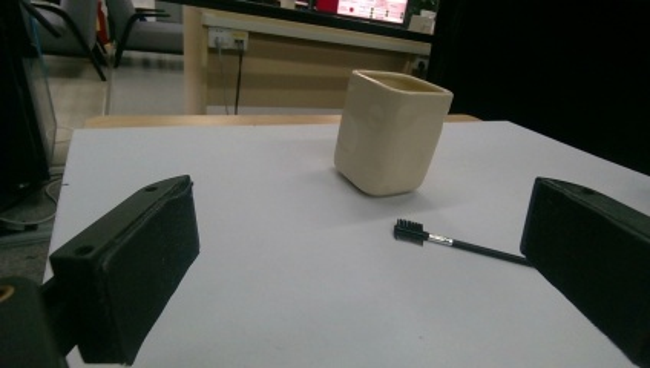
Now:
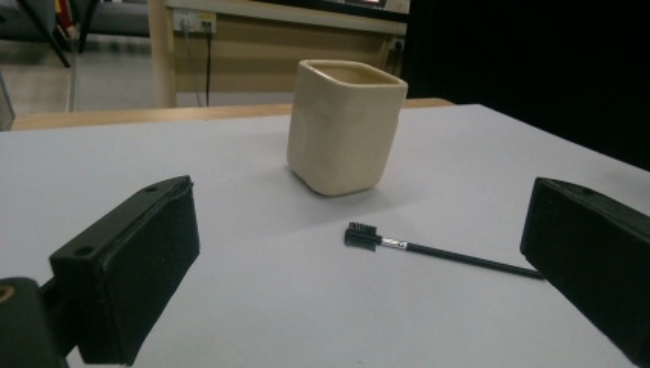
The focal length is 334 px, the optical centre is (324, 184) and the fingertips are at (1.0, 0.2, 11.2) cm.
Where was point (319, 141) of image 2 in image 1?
[370, 144]
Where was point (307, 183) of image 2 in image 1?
[354, 183]
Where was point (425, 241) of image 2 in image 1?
[468, 239]
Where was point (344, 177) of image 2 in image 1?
[391, 178]
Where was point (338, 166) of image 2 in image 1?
[386, 167]
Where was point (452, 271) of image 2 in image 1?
[495, 267]
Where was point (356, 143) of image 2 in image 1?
[405, 146]
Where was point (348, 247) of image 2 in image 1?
[397, 241]
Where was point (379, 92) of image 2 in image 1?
[428, 99]
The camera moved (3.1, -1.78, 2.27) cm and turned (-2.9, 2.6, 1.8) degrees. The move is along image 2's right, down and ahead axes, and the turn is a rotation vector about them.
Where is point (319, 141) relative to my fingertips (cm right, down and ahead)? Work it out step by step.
Same point in image 1: (370, 144)
Lens distortion: small
With the camera's turn undone = (370, 144) rotated by (2.9, -2.6, -1.8) degrees = (353, 126)
Disparity in x = 353 - 319 = 34 px
Pixels from centre = 353 - 324 = 29 px
Depth = (focal length * move right - pixels from centre * move ahead) / disparity = (334 * 3.1 - 29 * 2.27) / 34 = (1035.4 - 65.83) / 34 = 969.57 / 34 = 28.5 cm
Right of the camera = (x - centre x) * depth / focal length = (319 - 324) * 28.5 / 334 = -0.4 cm
Down from the camera = (y - centre y) * depth / focal length = (141 - 184) * 28.5 / 334 = -3.7 cm
Offset = (right, down, depth) - fingertips = (-0.4, -3.7, 28.5) - (1.0, 0.2, 11.2) = (-1.4, -3.9, 17.3) cm
Would closing now pinch that exact spot? no
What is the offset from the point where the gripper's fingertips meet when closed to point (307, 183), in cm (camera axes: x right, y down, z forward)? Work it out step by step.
Same point in image 1: (354, 183)
Lens distortion: small
With the camera's turn undone = (354, 183) rotated by (2.9, -2.6, -1.8) degrees = (338, 165)
Disparity in x = 338 - 307 = 31 px
Pixels from centre = 338 - 324 = 14 px
Depth = (focal length * move right - pixels from centre * move ahead) / disparity = (334 * 3.1 - 14 * 2.27) / 31 = (1035.4 - 31.78) / 31 = 1003.62 / 31 = 32.4 cm
Right of the camera = (x - centre x) * depth / focal length = (307 - 324) * 32.4 / 334 = -1.6 cm
Down from the camera = (y - centre y) * depth / focal length = (183 - 184) * 32.4 / 334 = -0.1 cm
Offset = (right, down, depth) - fingertips = (-1.6, -0.1, 32.4) - (1.0, 0.2, 11.2) = (-2.6, -0.3, 21.2) cm
Would closing now pinch that exact spot? no
